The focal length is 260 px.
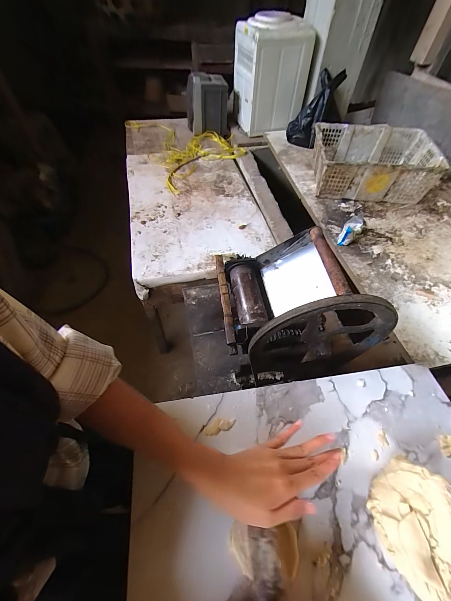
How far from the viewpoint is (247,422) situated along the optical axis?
1.283ft

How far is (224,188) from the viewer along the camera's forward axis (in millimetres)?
1212

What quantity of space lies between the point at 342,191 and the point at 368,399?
0.941 meters

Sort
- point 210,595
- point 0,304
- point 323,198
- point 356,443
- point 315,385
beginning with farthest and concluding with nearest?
point 323,198 → point 315,385 → point 356,443 → point 210,595 → point 0,304

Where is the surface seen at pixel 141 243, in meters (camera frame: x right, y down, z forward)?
(-0.318, -0.214, 0.972)

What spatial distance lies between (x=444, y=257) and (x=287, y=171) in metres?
0.735

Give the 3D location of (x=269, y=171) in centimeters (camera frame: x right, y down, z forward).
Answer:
(24.5, -72.3, 143.8)

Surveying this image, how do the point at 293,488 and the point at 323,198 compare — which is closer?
the point at 293,488

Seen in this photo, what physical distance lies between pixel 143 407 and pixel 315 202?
1.065 m

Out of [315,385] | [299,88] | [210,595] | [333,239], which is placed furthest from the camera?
[299,88]

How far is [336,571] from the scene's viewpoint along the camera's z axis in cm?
29.3

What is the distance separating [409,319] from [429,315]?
0.067 m

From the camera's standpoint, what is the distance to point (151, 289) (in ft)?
3.081

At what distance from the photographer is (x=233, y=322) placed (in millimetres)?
491

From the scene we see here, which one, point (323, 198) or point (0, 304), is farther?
point (323, 198)

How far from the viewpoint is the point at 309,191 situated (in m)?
1.131

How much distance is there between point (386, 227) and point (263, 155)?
2.595ft

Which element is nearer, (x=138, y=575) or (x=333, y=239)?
(x=138, y=575)

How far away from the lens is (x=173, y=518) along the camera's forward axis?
324 mm

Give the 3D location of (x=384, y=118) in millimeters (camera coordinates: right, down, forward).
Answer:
(957, -1100, 1551)

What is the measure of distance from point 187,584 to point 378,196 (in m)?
1.296

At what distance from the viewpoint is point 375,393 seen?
1.380 feet

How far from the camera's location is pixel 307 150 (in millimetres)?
1328
